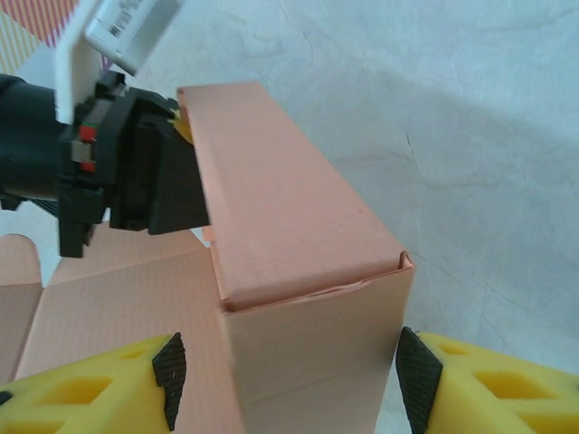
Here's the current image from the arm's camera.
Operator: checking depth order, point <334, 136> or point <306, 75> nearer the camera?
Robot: point <334, 136>
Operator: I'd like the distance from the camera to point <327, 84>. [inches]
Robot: roughly 12.9 in
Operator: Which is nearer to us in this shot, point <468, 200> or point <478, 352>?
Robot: point <478, 352>
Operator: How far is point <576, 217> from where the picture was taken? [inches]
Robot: roughly 7.7 in
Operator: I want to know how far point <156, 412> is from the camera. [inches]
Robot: roughly 3.0 in
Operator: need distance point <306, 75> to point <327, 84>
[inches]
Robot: roughly 1.3 in
